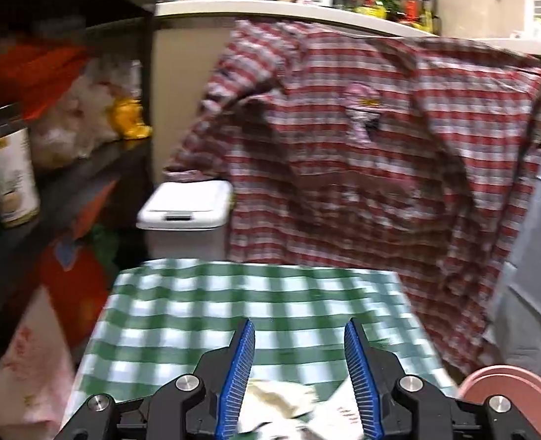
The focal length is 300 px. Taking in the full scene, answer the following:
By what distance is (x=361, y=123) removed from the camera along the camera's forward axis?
65.9 centimetres

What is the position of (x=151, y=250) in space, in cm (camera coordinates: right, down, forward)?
(-27.5, 6.6, 66.0)

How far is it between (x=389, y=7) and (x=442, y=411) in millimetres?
1450

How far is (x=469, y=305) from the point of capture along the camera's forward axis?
58.9 centimetres

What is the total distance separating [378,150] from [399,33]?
34.8 centimetres

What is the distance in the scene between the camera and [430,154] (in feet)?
1.93

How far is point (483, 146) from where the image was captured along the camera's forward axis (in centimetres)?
47.3

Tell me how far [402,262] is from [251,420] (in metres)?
0.61

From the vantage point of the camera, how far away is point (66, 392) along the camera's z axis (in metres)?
0.35

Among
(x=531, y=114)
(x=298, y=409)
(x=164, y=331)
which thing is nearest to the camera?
(x=298, y=409)

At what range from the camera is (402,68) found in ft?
1.87

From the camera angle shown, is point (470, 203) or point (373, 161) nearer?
point (470, 203)

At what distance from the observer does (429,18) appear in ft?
3.17

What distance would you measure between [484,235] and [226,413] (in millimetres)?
615

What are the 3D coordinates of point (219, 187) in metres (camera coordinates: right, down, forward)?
(-0.130, -0.084, 0.762)

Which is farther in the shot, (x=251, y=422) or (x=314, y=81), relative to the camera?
(x=314, y=81)

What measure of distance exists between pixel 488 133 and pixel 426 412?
598 mm

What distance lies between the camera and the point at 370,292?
47.1 cm

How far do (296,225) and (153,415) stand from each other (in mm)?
801

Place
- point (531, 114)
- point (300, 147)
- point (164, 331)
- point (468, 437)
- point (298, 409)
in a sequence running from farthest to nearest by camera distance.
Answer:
point (300, 147) > point (531, 114) > point (164, 331) > point (298, 409) > point (468, 437)

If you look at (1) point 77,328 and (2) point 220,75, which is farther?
(2) point 220,75

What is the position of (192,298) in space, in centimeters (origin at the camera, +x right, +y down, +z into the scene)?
(-11.9, 11.5, 43.6)

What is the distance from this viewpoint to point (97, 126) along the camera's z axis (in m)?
0.63
